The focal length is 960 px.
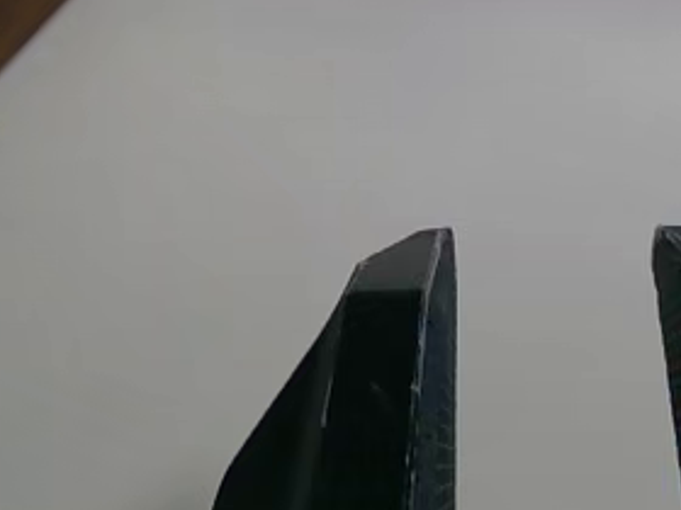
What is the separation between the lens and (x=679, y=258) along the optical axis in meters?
0.086

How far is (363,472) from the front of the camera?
6.6cm

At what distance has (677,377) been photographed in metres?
0.088

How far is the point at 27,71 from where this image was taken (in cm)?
23.6

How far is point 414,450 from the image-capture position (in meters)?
0.067
